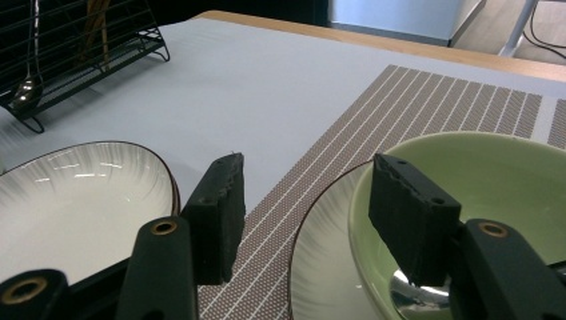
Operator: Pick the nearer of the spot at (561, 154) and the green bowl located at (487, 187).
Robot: The spot at (561, 154)
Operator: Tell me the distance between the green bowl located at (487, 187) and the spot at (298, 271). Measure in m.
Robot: Approx. 0.113 m
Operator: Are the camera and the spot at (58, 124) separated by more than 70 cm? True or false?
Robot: False
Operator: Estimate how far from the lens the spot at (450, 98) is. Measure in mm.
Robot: Approx. 291 mm
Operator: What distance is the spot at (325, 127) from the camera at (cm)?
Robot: Approx. 28.3 cm
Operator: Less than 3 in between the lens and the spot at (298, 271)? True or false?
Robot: False
